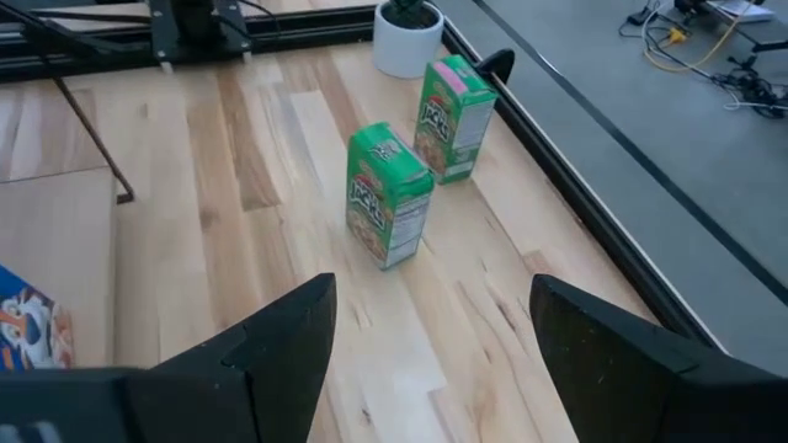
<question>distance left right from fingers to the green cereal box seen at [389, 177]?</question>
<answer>Left 0.018 metres.</answer>
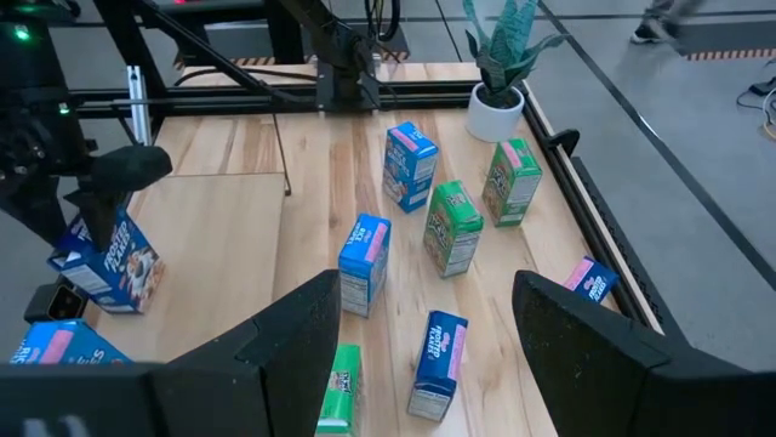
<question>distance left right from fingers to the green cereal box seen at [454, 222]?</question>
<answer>Right 0.064 metres.</answer>
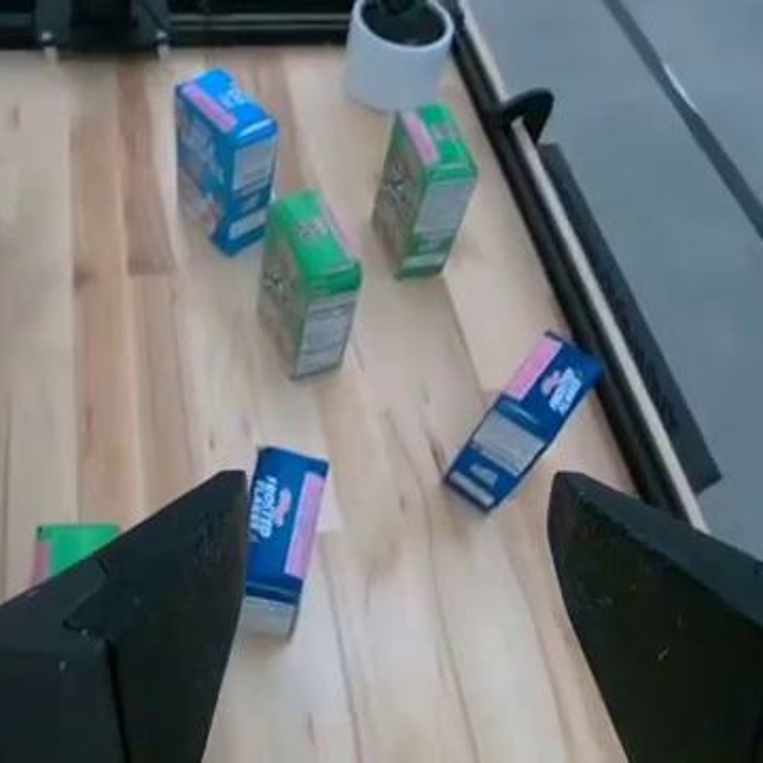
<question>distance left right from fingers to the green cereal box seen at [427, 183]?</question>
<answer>Right 0.052 metres.</answer>
